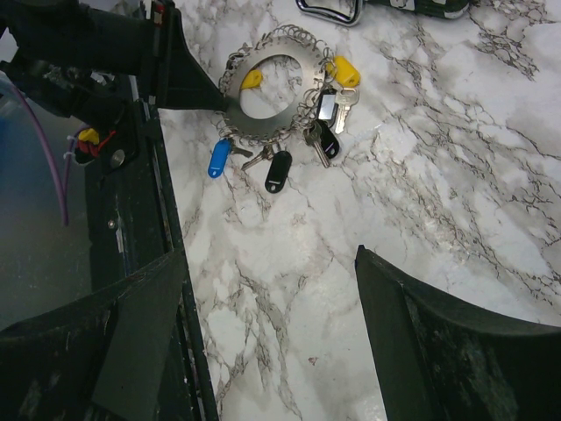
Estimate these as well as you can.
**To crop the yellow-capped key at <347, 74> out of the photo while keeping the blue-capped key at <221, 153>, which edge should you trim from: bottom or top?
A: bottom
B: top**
B: top

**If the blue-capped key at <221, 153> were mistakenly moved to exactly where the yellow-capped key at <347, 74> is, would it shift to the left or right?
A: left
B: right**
B: right

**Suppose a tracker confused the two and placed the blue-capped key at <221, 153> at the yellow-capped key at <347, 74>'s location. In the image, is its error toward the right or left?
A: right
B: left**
A: right

